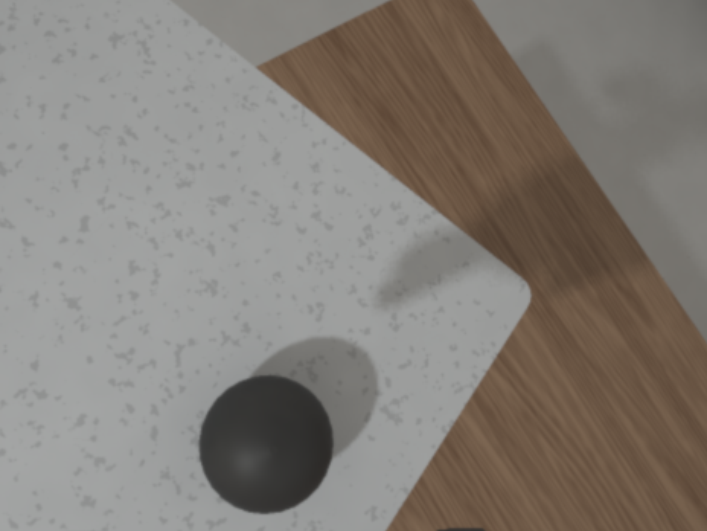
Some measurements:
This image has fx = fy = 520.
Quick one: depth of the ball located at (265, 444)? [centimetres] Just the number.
22.5
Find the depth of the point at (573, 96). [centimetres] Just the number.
132.1
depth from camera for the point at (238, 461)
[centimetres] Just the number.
22.4
